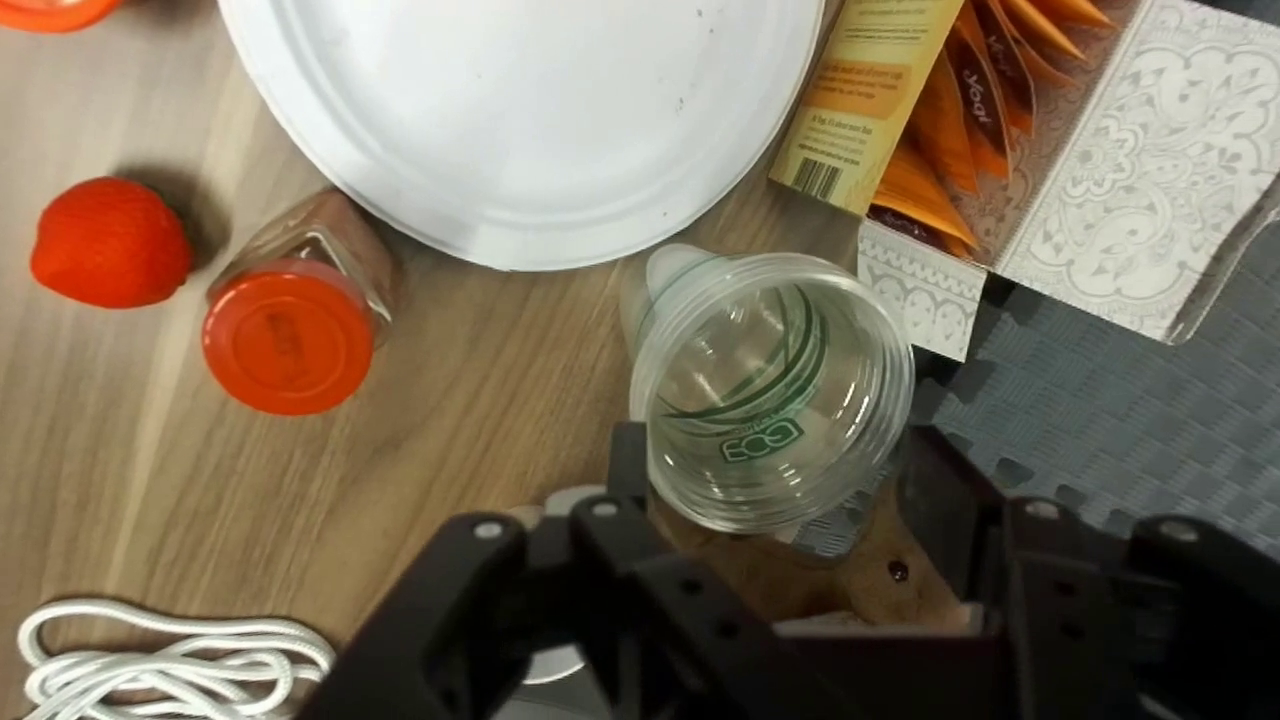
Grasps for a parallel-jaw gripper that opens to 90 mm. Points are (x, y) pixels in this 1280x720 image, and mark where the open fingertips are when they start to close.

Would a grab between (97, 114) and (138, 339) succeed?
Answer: Yes

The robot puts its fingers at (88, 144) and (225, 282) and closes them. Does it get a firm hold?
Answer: No

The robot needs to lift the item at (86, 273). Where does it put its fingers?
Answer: [[100, 124], [141, 332]]

